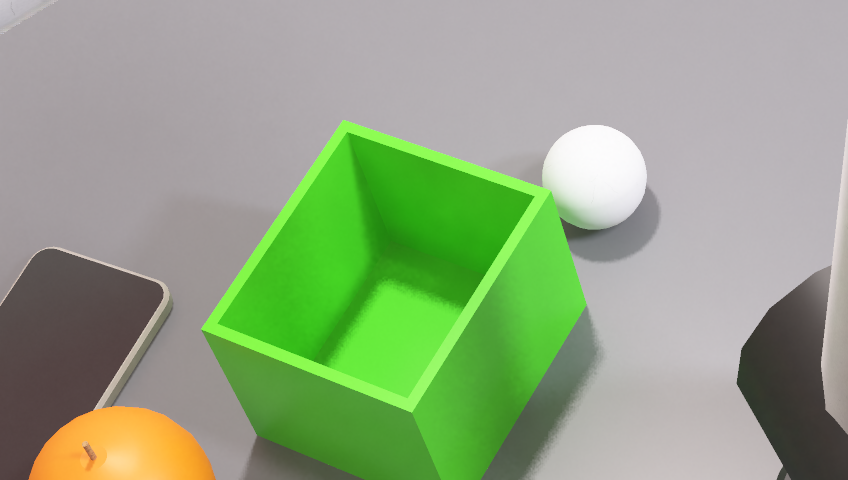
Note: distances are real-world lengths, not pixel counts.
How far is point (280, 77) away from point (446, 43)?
0.076 meters

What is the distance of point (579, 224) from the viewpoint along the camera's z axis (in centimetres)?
108.1

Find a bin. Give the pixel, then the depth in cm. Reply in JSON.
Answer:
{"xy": [391, 306], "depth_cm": 109.5}

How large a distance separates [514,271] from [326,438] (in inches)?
4.02

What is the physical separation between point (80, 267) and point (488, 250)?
18.5 centimetres

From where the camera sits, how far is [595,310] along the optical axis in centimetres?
107.5

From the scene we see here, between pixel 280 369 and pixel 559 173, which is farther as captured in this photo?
pixel 559 173

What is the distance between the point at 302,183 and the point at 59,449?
0.140 m

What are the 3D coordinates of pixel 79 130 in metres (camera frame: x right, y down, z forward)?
(-0.155, -0.049, 1.193)

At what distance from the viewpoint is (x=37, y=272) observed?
114.1 centimetres

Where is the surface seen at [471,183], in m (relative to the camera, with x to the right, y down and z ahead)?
(0.019, -0.022, 1.034)

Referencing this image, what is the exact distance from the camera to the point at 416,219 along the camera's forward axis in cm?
108.6

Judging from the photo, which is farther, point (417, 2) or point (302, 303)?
point (417, 2)

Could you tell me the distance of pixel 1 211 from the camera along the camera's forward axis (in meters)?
1.176

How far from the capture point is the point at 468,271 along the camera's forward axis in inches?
43.18

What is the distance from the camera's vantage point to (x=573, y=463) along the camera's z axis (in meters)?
1.036

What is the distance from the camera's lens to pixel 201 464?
1020 millimetres
